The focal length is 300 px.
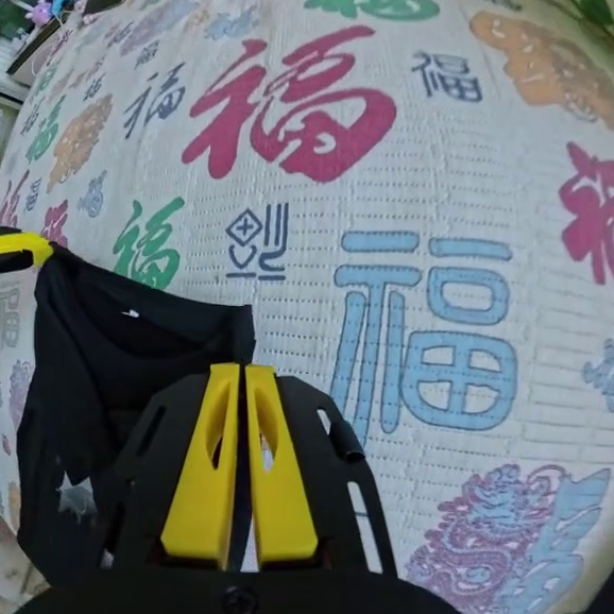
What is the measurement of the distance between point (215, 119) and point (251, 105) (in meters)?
0.043

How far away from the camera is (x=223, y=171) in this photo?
28.0 centimetres

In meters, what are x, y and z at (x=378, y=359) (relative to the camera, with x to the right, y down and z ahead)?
(0.054, 0.037, 0.222)

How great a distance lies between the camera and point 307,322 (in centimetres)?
23.9

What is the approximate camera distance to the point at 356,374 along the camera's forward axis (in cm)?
22.4

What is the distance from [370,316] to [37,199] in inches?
24.92

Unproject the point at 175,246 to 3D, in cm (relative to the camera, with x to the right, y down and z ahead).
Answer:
(-12.8, -6.5, 28.3)

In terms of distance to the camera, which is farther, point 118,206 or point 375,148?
point 118,206

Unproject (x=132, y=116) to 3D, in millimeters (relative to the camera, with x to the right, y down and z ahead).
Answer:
(-229, -290, 347)

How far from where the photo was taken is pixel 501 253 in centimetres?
21.1

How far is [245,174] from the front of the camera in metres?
0.273

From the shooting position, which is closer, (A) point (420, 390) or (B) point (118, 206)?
(A) point (420, 390)

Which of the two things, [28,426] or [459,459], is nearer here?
[459,459]

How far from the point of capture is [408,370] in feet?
0.707

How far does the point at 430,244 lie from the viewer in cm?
22.5

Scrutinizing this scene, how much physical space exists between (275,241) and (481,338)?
0.586 ft

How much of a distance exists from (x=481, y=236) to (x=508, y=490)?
0.194 m

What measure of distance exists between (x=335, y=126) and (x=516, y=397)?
265mm

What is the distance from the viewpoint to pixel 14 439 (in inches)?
14.56

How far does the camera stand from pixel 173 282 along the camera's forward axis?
28.0cm
